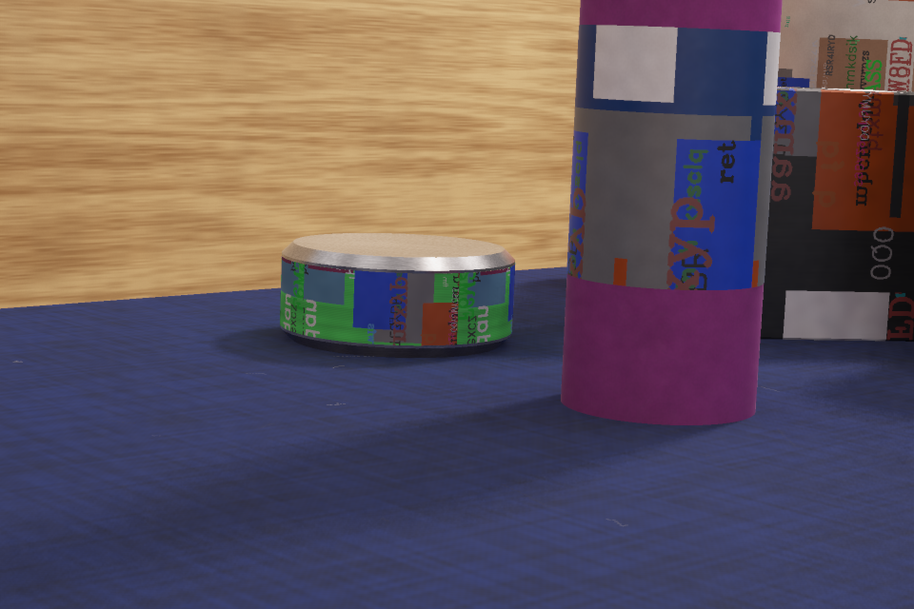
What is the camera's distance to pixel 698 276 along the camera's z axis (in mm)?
517

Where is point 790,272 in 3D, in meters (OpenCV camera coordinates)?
(0.128, -0.012, 0.687)

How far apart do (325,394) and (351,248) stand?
0.313 ft

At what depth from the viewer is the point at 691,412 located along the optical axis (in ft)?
1.716

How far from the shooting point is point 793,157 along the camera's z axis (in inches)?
26.80

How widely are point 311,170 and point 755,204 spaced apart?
0.696 metres

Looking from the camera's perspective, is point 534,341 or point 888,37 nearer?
point 534,341

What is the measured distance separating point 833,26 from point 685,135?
316 mm

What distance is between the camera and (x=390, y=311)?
61.1 centimetres

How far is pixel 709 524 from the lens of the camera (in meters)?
0.413

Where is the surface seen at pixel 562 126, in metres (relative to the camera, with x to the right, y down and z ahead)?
(0.079, -0.134, 1.345)

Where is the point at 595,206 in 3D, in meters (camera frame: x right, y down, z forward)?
(0.041, -0.029, 0.525)

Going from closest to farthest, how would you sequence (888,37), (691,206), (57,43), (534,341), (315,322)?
(691,206) < (315,322) < (534,341) < (888,37) < (57,43)

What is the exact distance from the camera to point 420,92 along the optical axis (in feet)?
4.092

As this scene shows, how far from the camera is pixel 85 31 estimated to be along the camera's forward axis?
3.495 ft

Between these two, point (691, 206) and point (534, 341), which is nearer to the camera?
point (691, 206)

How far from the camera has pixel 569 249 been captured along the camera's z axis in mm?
541

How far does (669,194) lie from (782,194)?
0.592ft

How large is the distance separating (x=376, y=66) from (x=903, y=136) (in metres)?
0.586

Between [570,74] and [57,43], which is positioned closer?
[57,43]

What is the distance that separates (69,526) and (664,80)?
0.218m

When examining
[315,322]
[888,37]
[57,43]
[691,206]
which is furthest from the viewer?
[57,43]

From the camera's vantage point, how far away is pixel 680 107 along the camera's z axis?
1.672ft
